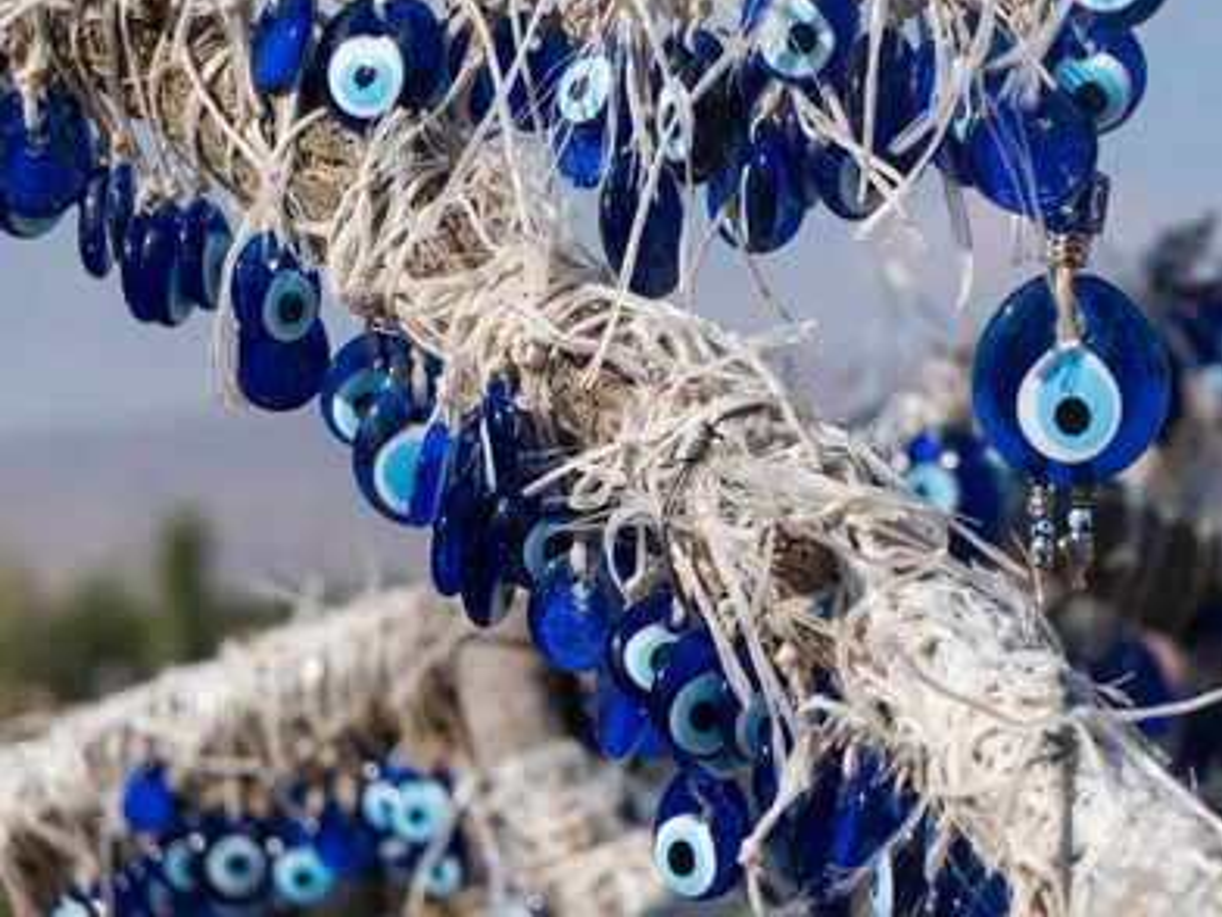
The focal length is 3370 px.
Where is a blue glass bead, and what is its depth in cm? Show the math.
Position in the image: (1070, 385)
Opposite edges: (1033, 279), (1108, 478)
Size in the image = √((1108 − 1033)² + (478 − 279)²) = 213 px
Real size ≈ 7.0 cm
Depth = focal length × real size / size in the image = 3370 × 7.0 / 213 = 110.8 cm
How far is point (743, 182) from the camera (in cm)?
120.0
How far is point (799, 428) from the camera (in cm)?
112.4
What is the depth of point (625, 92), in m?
1.20
